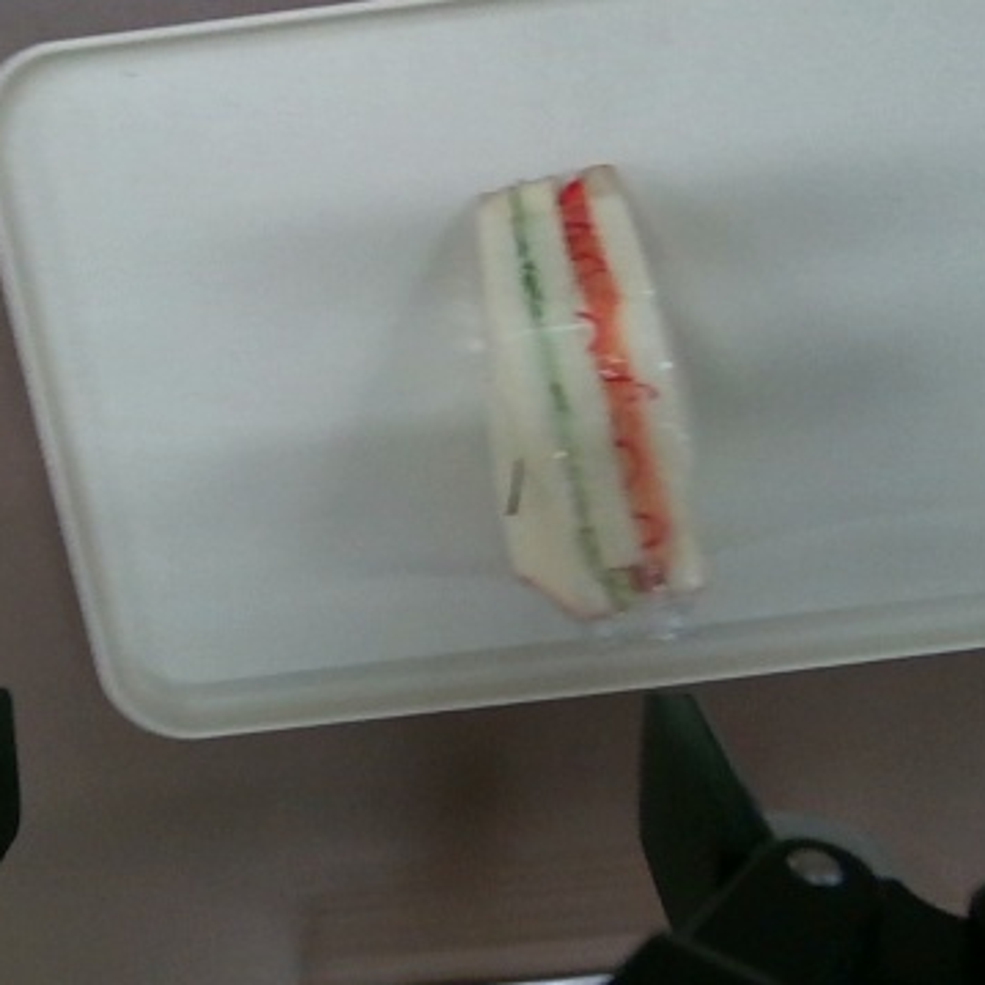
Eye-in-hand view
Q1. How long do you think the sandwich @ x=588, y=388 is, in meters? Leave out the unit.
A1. 0.147

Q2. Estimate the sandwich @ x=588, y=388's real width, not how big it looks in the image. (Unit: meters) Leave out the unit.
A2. 0.060

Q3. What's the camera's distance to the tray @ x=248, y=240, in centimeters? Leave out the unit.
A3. 37.3

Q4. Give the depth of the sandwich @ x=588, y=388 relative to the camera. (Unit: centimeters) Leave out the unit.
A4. 33.0

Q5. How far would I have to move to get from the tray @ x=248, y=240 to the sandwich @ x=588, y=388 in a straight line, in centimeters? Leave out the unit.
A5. 13.0

